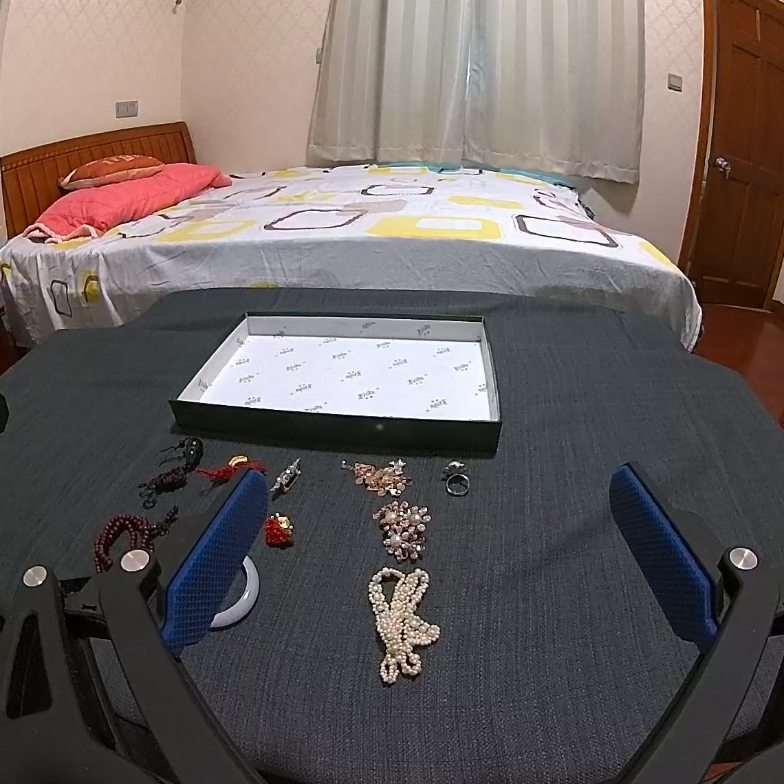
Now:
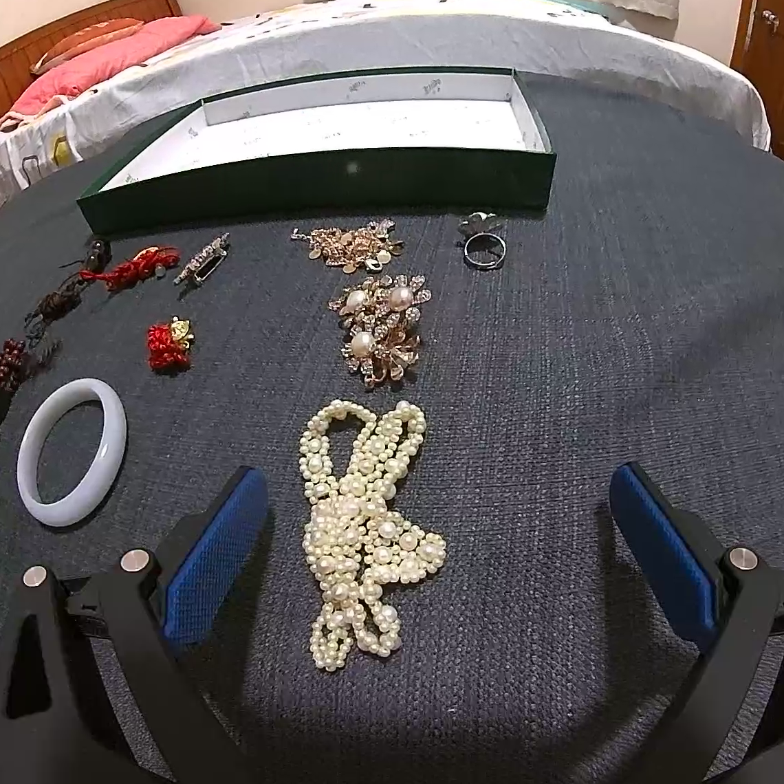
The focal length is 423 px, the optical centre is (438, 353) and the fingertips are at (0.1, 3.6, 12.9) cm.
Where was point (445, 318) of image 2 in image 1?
[436, 525]
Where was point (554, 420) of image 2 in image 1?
[490, 577]
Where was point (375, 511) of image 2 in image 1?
[407, 616]
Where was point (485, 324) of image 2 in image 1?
[457, 529]
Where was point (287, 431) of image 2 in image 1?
[358, 581]
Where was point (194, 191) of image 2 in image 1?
[267, 421]
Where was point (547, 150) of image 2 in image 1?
[497, 415]
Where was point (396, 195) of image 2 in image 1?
[405, 443]
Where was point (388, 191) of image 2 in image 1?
[400, 441]
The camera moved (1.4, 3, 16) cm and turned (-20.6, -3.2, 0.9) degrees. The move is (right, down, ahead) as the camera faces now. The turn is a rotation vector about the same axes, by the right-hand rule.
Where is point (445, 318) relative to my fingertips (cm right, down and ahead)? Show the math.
Match in image 1: (436, 525)
Lens distortion: too large to triangulate
Estimated depth ≈ 16.9 cm
Right of the camera = (x - centre x) · depth / focal length = (445 - 438) · 16.9 / 423 = 0.3 cm
Down from the camera = (y - centre y) · depth / focal length = (318 - 353) · 16.9 / 423 = -1.4 cm
From the fingertips = (right, down, depth) - fingertips = (0.3, -1.4, 16.9) - (0.1, 3.6, 12.9) = (0.2, -5.0, 4.0) cm
Between the fingers? no
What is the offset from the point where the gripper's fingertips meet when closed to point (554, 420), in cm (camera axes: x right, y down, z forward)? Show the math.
Match in image 1: (490, 577)
Lens distortion: too large to triangulate
Estimated depth ≈ 13.8 cm
Right of the camera ≈ 3.9 cm
Down from the camera ≈ 2.3 cm
From the fingertips = (right, down, depth) - fingertips = (3.9, 2.3, 13.8) - (0.1, 3.6, 12.9) = (3.8, -1.3, 0.9) cm
Between the fingers? maybe
